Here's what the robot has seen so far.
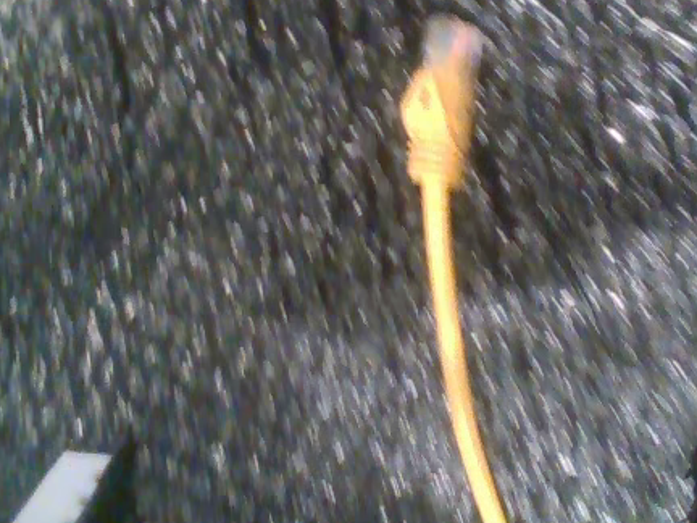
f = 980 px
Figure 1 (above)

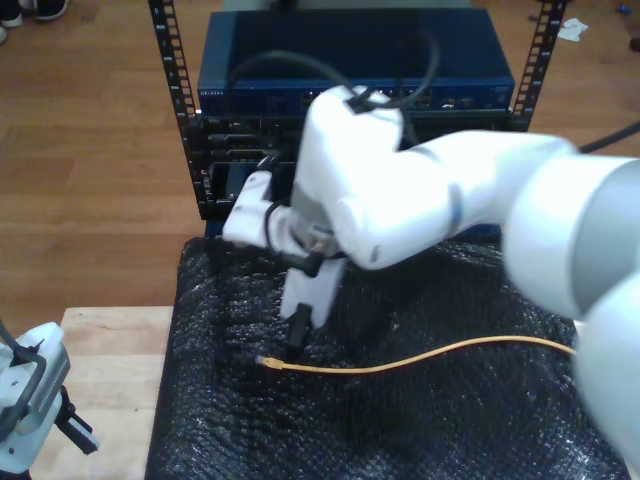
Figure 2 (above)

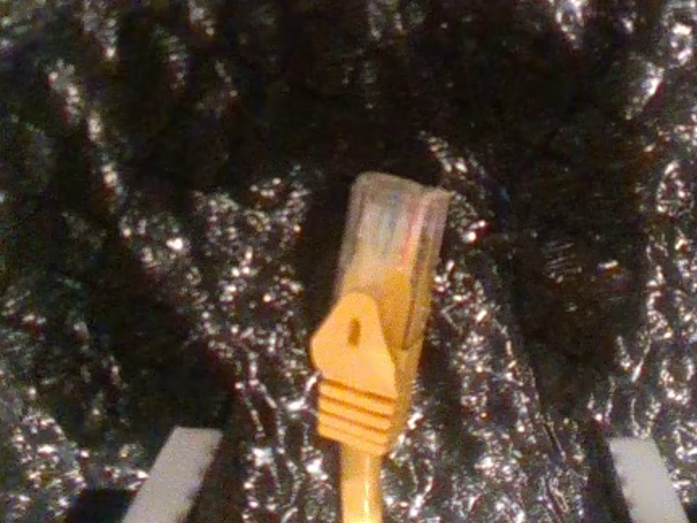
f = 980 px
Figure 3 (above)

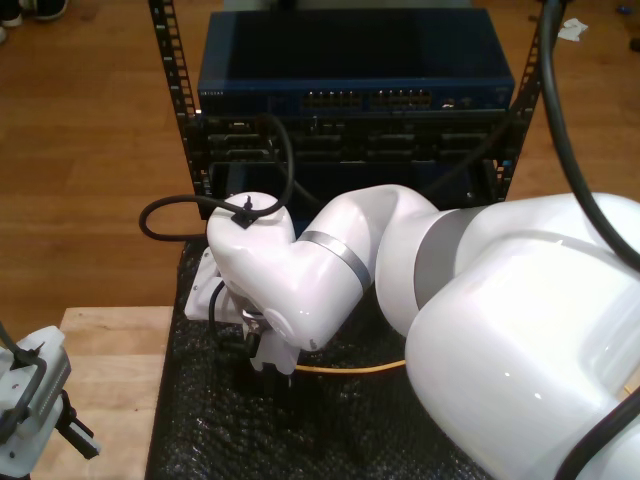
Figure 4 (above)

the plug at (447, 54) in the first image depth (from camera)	22.5 centimeters.
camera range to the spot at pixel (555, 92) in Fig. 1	22.9 centimeters.
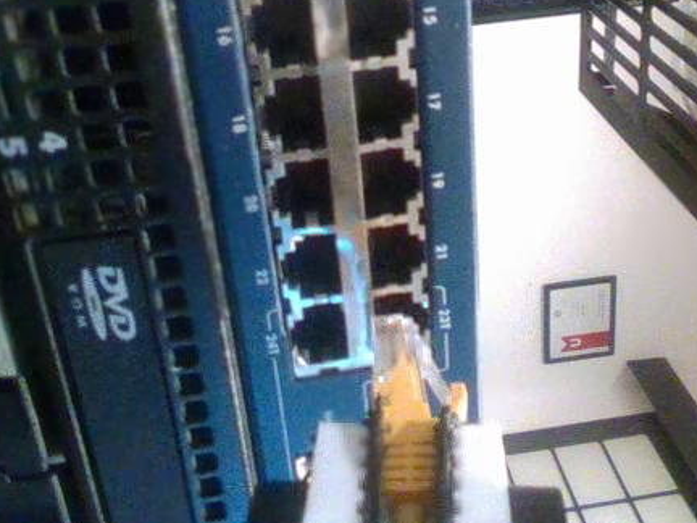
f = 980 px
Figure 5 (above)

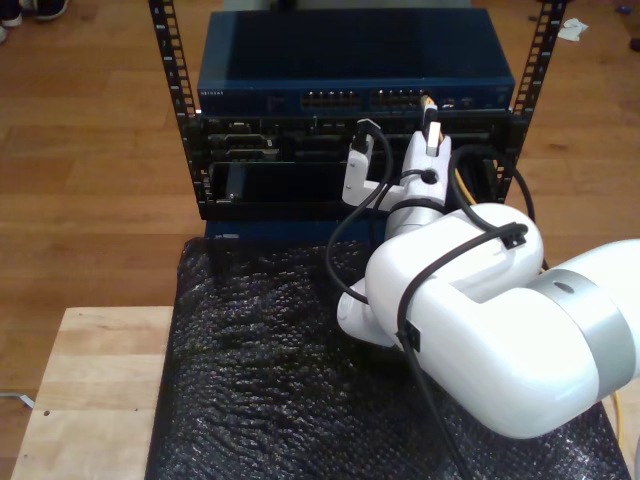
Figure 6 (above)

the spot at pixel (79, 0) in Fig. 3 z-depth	11.1 centimeters.
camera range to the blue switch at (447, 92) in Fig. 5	15.3 centimeters.
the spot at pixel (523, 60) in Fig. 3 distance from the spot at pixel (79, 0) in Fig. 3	5.2 centimeters.
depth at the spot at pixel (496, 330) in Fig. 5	422.8 centimeters.
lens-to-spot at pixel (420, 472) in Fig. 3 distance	15.3 centimeters.
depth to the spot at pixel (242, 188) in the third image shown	12.5 centimeters.
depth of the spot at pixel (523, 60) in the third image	11.9 centimeters.
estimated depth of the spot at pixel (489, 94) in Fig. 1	23.1 centimeters.
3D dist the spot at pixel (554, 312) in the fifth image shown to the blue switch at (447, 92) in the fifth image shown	419.1 centimeters.
